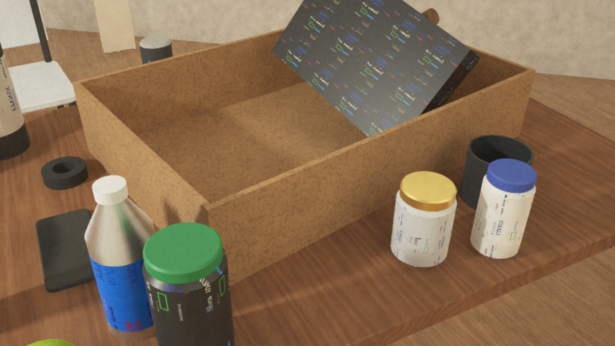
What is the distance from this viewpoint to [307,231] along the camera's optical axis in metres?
0.708

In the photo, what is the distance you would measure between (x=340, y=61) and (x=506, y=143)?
11.15 inches

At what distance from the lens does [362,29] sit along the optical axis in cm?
87.6

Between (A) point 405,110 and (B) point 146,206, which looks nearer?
(B) point 146,206

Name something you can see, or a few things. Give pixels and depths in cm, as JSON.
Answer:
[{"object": "box", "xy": [374, 59], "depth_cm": 86.4}, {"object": "jar", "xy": [423, 219], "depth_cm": 64.3}, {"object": "phone", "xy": [64, 250], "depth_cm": 69.8}]

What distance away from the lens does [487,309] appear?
6.149 feet

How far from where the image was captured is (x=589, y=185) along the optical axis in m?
0.841

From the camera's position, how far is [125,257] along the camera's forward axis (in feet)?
1.737

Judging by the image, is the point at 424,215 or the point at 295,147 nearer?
the point at 424,215

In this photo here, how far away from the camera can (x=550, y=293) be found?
1937 mm

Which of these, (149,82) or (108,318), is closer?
(108,318)

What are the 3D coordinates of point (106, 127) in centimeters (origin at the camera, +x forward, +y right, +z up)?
(77.9, -27.8, 6.3)

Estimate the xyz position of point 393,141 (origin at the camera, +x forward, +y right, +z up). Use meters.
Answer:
(0.740, 0.113, 0.042)

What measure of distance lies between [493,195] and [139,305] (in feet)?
1.347

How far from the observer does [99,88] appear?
34.16 inches

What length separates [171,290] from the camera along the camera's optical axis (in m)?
0.475

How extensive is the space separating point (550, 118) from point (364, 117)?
1.249 feet

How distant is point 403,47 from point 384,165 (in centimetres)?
20.4
